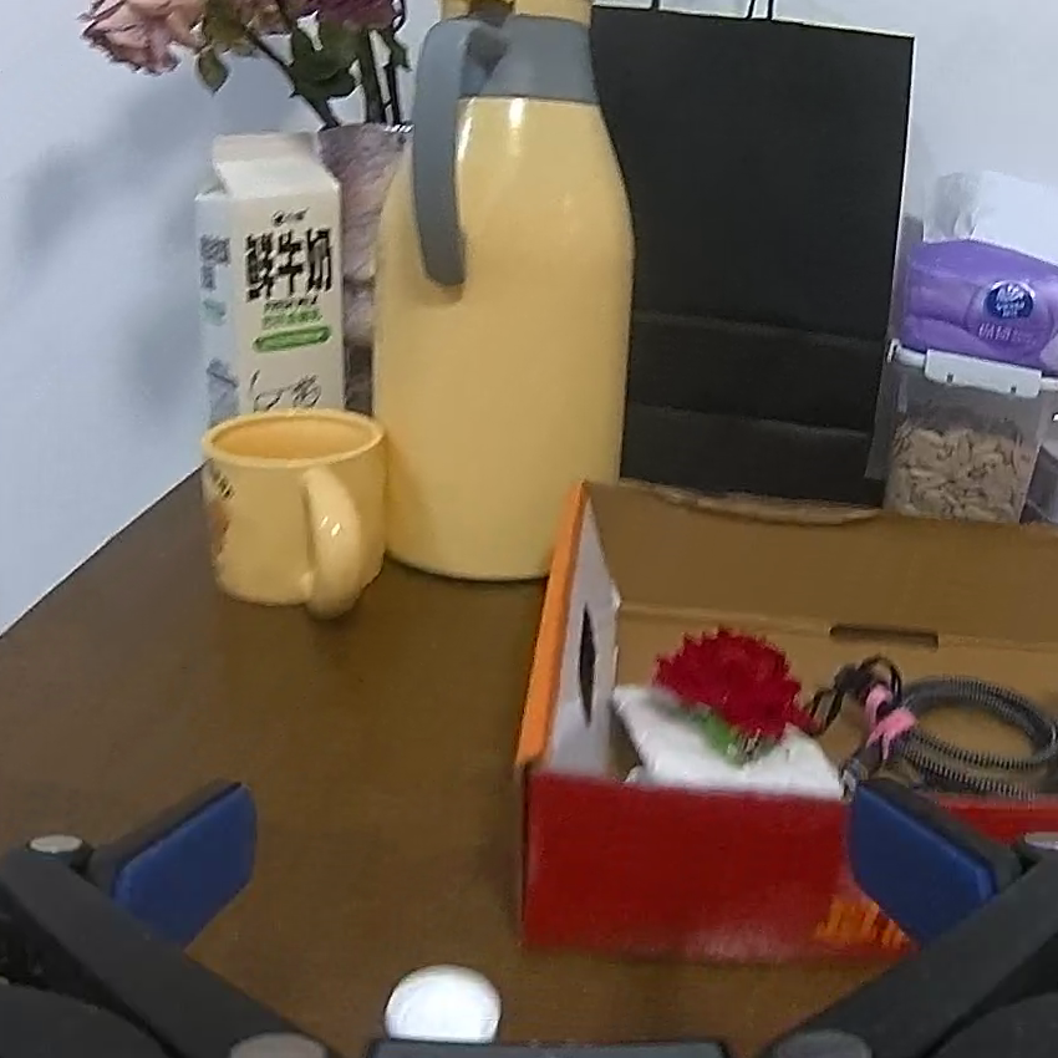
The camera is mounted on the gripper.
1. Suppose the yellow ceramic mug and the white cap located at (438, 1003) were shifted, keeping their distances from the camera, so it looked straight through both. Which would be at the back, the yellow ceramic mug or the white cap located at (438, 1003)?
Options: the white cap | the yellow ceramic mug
the yellow ceramic mug
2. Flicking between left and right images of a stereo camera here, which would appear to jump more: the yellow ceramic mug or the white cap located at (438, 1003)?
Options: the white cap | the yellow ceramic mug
the white cap
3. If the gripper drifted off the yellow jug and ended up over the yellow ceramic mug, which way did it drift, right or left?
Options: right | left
left
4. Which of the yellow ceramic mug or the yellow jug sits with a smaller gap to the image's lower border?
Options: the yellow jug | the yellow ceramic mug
the yellow ceramic mug
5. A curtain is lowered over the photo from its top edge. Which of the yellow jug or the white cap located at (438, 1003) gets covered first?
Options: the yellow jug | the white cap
the yellow jug
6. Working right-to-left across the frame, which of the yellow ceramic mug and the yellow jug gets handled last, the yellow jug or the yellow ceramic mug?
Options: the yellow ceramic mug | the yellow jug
the yellow ceramic mug
